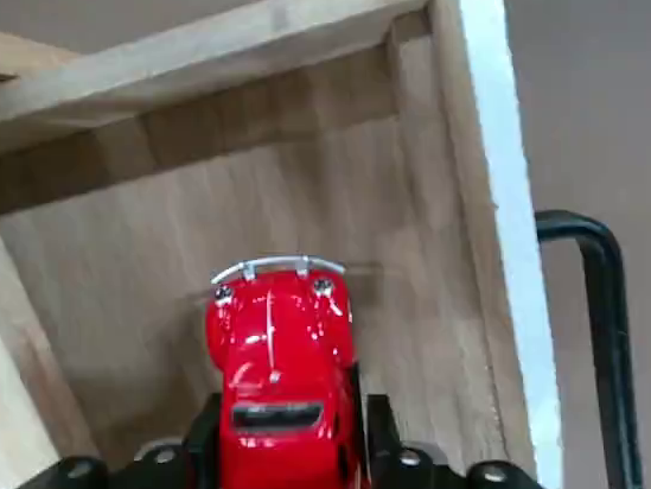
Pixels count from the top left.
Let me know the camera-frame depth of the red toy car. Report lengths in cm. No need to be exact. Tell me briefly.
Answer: About 12 centimeters.
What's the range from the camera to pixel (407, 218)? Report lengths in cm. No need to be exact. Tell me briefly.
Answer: Looks like 17 centimeters.
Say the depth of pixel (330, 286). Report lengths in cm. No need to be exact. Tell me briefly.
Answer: Roughly 14 centimeters from the viewpoint.
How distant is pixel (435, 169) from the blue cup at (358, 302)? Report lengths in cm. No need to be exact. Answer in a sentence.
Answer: I don't see a blue cup.
